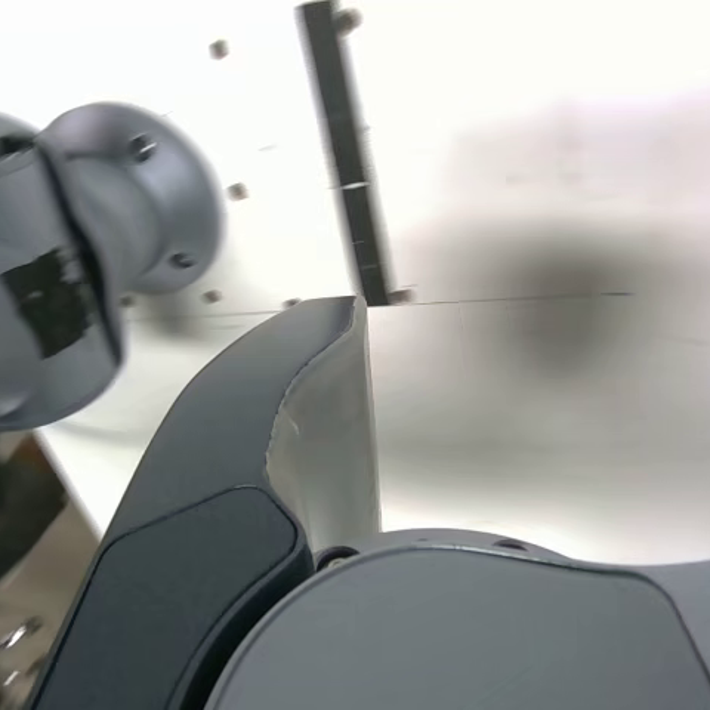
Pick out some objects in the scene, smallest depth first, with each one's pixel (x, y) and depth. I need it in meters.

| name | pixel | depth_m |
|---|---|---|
| black strip | [62, 184] | 0.227 |
| black strip | [337, 111] | 0.269 |

